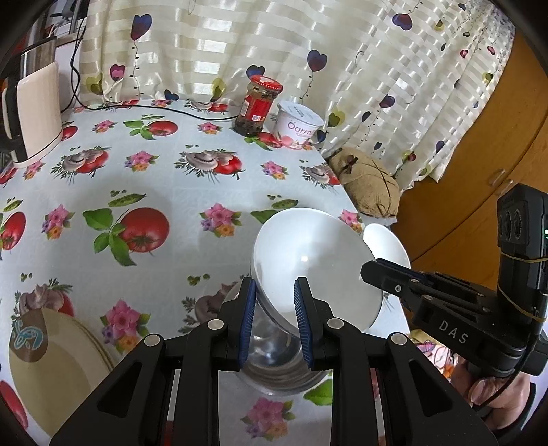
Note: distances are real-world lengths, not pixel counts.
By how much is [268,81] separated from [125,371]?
0.460 metres

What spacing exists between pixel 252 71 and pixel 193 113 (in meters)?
0.173

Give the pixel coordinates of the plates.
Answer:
(62,364)

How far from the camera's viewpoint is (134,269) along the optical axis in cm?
19.3

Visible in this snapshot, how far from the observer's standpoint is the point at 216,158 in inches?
13.79

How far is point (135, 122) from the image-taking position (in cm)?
33.2

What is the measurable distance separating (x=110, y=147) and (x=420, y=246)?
3.800ft

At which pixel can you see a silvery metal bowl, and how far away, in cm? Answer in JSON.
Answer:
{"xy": [277, 364], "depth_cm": 19.5}

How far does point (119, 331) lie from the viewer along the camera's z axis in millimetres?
150

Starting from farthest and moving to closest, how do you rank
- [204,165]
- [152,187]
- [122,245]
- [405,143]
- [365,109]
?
[405,143] > [365,109] > [204,165] > [152,187] > [122,245]

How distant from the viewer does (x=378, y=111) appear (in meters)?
0.606

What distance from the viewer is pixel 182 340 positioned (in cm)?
7.2

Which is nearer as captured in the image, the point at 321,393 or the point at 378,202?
the point at 321,393

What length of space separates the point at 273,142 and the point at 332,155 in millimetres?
337

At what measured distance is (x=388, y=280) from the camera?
142mm

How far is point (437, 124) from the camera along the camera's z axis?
56.5cm

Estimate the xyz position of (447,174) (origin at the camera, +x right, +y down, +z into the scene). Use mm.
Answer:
(775, -246, 670)

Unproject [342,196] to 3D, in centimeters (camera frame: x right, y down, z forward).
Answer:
(14.6, -7.1, 42.0)

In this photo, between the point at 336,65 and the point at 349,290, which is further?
the point at 336,65
